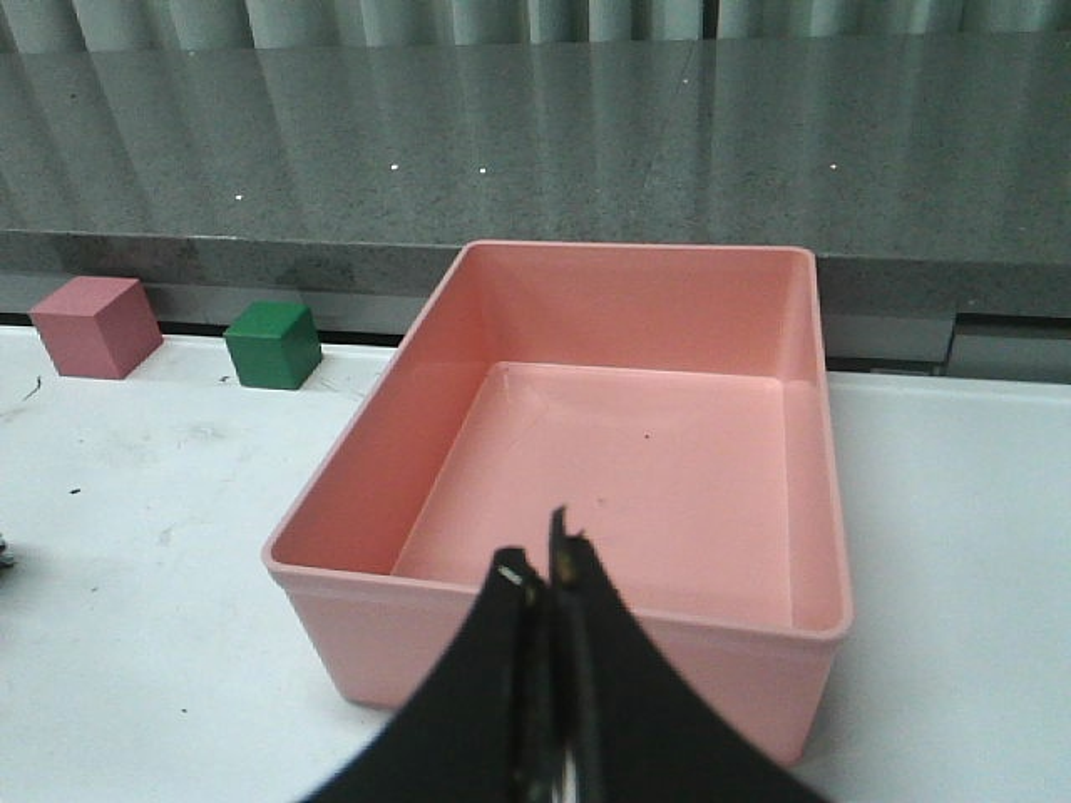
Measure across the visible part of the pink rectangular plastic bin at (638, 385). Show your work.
Real span ≈ 23.4 cm
Edges: (339, 442), (838, 512)
Apparent span = √((838 - 339)² + (512 - 442)²) = 504 px
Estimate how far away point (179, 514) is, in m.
0.53
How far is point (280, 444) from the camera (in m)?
0.58
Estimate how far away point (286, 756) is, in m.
0.38
